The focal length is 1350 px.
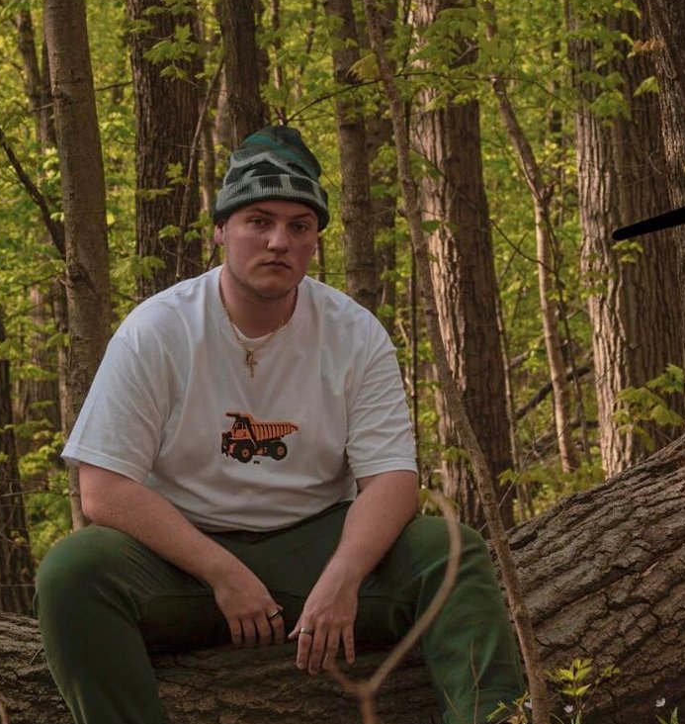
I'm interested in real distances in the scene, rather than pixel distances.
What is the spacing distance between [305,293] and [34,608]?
4.29ft

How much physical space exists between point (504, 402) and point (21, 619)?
606 cm

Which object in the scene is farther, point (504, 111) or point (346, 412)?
point (504, 111)

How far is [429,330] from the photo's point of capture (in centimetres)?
285

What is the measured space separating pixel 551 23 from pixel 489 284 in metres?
2.25

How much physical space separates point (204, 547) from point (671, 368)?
195 inches

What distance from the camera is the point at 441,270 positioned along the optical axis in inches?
403

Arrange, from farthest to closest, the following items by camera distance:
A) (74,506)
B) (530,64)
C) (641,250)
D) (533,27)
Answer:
1. (530,64)
2. (533,27)
3. (641,250)
4. (74,506)

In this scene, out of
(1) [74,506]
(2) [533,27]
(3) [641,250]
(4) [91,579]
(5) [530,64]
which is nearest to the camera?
(4) [91,579]

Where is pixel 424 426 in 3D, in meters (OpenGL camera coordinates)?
(0.99, -0.79, -16.36)

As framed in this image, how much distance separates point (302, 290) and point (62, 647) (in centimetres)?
137

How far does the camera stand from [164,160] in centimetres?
836

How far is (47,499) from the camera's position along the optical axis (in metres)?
12.9

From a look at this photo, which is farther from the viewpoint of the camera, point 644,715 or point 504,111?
point 504,111

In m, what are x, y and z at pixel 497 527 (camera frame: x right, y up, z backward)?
(0.34, -0.37, -2.98)

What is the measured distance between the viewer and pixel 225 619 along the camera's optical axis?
13.2 feet

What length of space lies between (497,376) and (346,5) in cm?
372

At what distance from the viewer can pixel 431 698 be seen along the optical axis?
13.3 feet

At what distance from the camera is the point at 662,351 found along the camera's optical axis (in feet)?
28.8

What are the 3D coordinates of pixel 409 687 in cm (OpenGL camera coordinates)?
(20, -98, -404)

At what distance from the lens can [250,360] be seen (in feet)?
13.7

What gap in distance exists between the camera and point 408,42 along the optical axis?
768 centimetres
